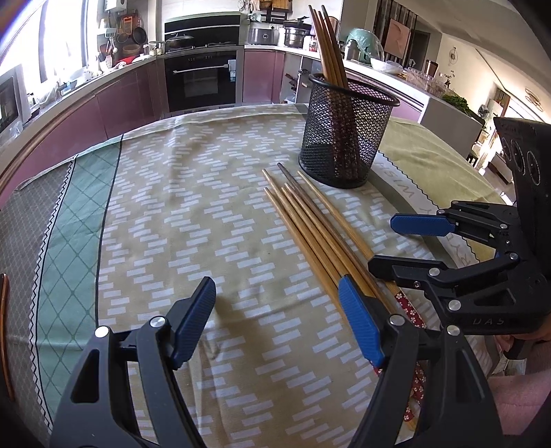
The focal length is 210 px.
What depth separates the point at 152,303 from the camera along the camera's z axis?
0.110 metres

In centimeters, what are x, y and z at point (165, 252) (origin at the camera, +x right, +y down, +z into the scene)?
(-7.9, 2.1, 13.6)

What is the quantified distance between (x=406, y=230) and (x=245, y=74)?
229.9 centimetres

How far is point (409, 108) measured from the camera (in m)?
0.584

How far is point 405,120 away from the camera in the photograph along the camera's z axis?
0.404m

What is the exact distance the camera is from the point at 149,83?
1328 millimetres

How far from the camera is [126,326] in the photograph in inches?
3.78

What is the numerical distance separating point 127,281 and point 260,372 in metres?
0.105

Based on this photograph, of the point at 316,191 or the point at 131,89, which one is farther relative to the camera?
the point at 131,89

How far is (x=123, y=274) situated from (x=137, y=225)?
0.147ft

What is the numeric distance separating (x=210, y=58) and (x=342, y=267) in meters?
2.288

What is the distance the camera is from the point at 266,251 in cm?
14.6

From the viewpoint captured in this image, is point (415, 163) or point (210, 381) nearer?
point (210, 381)

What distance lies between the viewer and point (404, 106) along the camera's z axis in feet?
1.986

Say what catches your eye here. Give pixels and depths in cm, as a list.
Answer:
- cloth [179,221]: 15.5 cm

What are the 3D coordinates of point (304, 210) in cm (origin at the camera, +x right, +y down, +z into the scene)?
(2.3, -1.1, 17.3)

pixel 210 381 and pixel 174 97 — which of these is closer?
pixel 210 381

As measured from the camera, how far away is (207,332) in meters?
0.105
